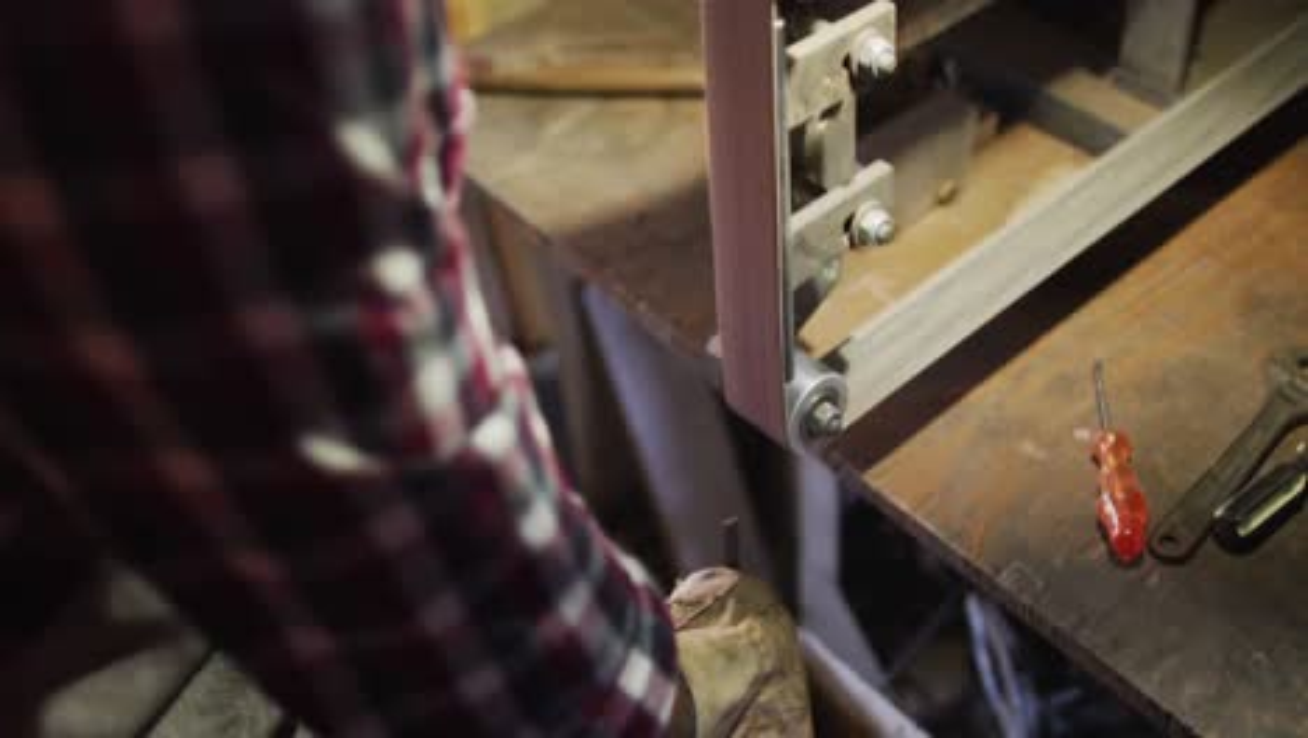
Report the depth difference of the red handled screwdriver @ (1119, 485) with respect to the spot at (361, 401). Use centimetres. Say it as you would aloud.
Forty-nine centimetres
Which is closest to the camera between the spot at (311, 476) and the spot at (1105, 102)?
The spot at (311, 476)
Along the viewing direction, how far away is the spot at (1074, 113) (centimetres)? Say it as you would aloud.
One hundred ninety-two centimetres
